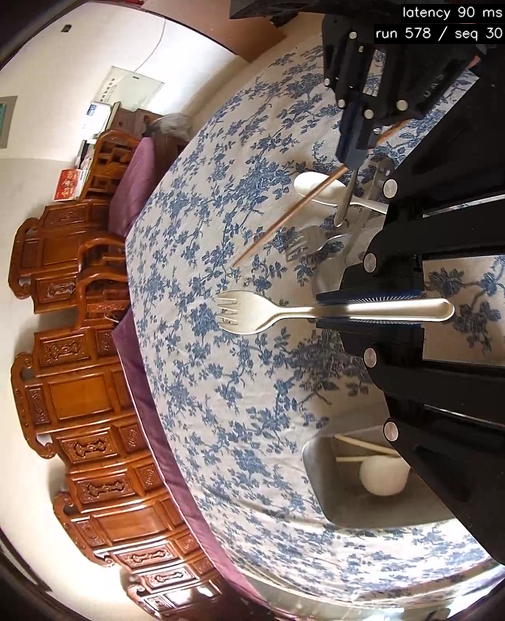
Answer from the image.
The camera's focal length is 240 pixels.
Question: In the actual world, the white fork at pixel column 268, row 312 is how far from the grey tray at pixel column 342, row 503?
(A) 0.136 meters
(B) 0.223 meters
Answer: B

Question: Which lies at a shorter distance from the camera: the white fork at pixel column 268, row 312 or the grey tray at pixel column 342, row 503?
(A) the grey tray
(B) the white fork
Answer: B

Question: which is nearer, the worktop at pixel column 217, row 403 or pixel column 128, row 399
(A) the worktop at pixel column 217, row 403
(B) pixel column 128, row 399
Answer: A

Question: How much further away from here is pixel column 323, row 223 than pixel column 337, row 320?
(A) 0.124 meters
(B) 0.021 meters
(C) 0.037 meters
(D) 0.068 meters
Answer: A

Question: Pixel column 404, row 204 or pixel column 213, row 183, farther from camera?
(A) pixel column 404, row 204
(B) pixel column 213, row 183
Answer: B

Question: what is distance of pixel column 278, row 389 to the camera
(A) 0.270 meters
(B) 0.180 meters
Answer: A

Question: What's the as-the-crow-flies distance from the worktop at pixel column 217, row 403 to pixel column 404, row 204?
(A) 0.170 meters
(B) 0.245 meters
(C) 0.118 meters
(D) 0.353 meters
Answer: D

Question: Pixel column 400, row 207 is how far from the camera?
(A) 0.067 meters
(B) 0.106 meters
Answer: A

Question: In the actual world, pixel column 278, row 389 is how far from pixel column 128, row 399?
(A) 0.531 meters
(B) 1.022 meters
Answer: B

